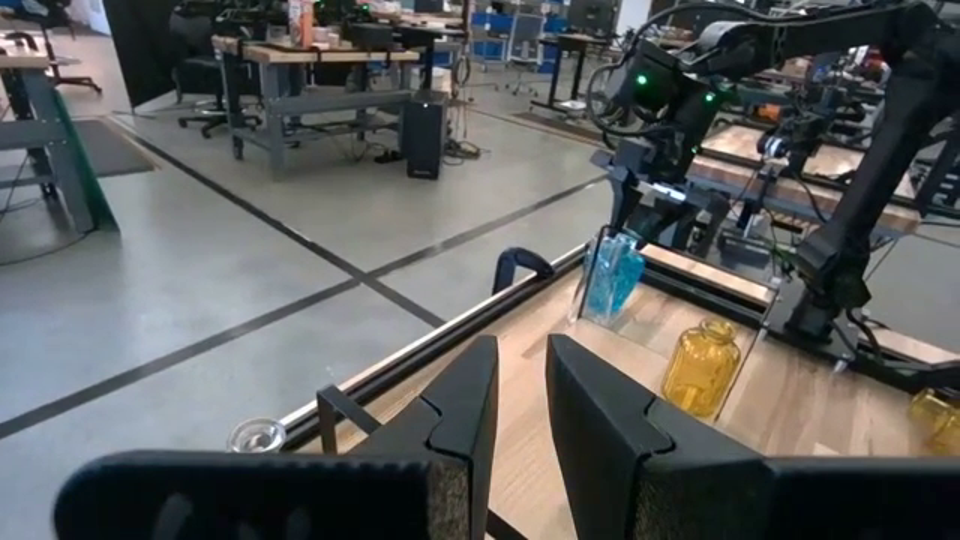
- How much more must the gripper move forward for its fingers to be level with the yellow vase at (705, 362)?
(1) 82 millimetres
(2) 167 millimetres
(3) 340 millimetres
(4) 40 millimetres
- 3
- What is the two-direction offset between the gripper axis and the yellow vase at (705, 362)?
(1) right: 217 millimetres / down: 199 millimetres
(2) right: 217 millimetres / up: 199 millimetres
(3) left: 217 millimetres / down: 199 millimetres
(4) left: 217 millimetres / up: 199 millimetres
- 1
